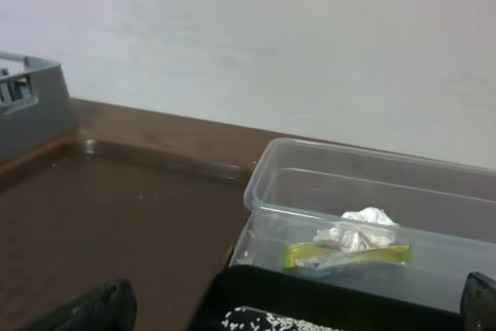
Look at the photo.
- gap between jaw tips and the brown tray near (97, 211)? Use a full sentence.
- Right now, the brown tray near (97, 211) is 350 mm from the gripper tips.
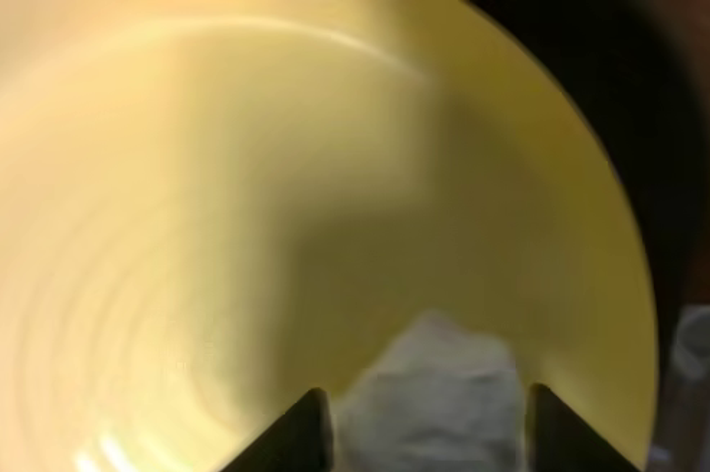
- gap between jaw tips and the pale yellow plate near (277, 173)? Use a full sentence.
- Right now, the pale yellow plate near (277, 173) is 68 mm from the gripper tips.
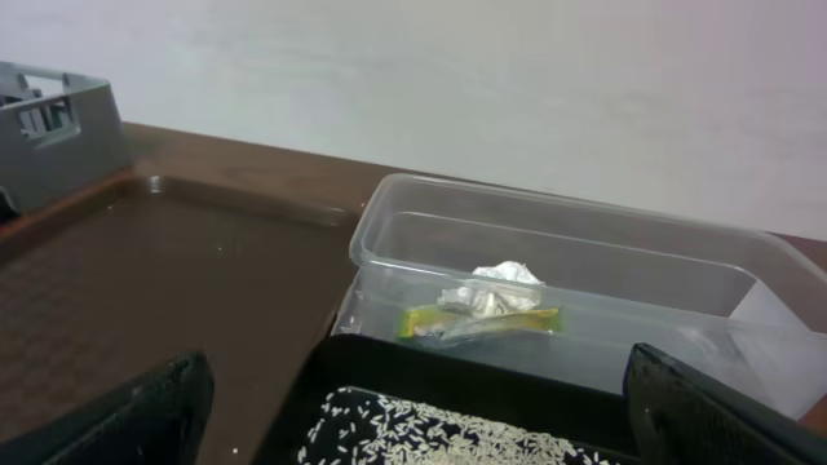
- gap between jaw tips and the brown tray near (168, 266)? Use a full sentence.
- Right now, the brown tray near (168, 266) is 348 mm from the gripper tips.
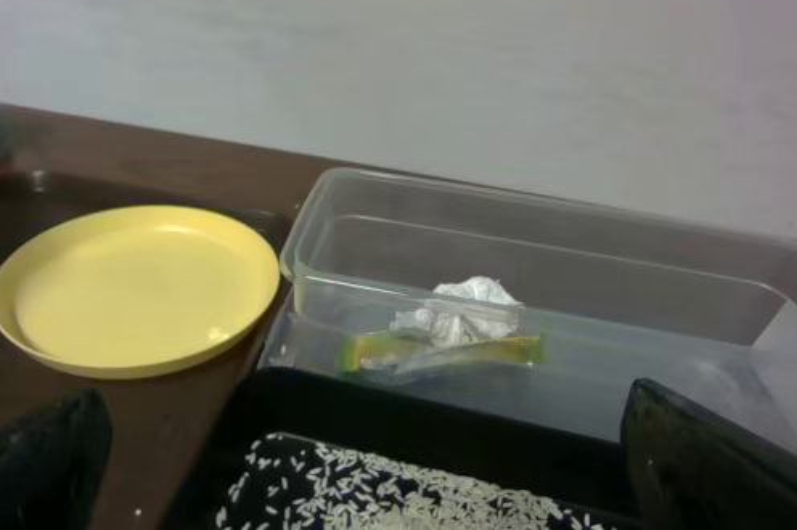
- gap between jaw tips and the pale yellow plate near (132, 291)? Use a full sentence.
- Right now, the pale yellow plate near (132, 291) is 314 mm from the gripper tips.
